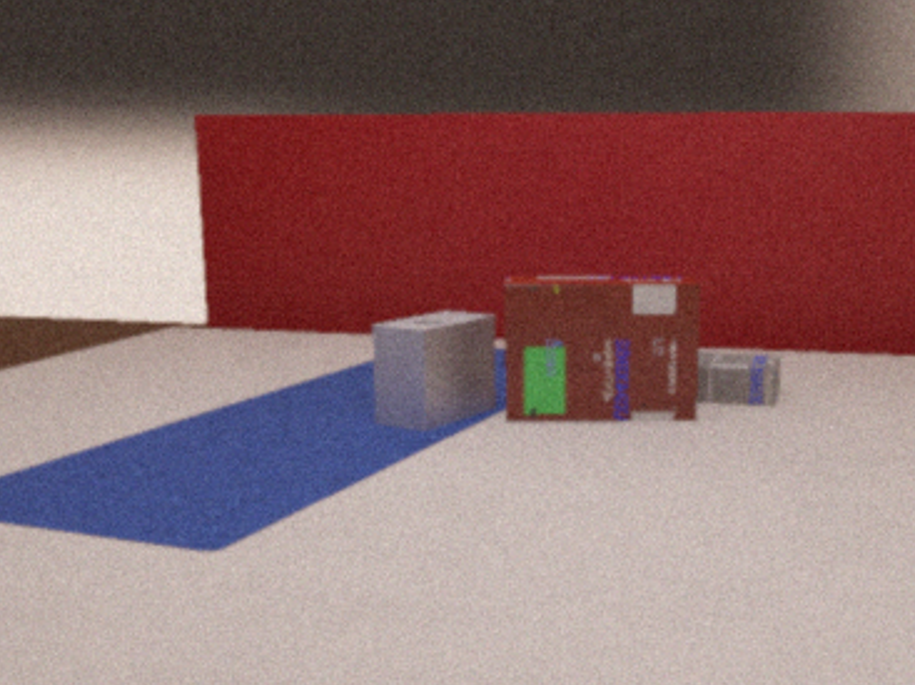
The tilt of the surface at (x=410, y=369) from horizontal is 90°.
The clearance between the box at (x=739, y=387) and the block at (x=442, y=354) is 15.0 cm.
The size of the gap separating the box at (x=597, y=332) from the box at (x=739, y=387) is 2.4 cm.
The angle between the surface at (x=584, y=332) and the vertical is 0°.
